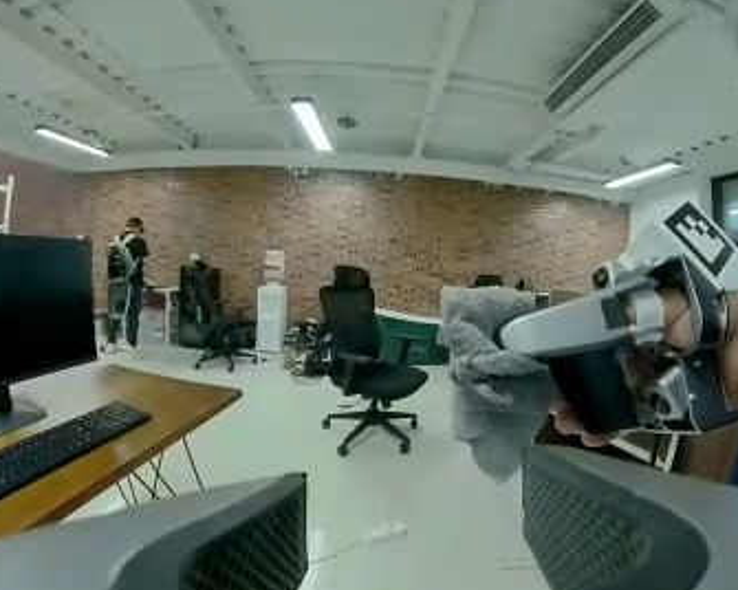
Please tell me whether the point at (230, 260) or the point at (503, 346) is farther from the camera.
=> point at (230, 260)
Judging from the image, how far is the point at (503, 346) from the point at (366, 205) in m? Digits only.
=> 4.41
From the camera, how far is the point at (335, 364) in m? Digits only.
=> 2.07
Would you say the point at (366, 205) is behind the point at (657, 124), depth-wise, from the camera's view? Write 1 for yes and 0 for no.
=> 1
The point at (538, 5) is less than 0.7 m from camera, true? Write 1 for yes and 0 for no.
=> 0
Camera-to-point at (335, 214) range in m? Digits only.
=> 4.42
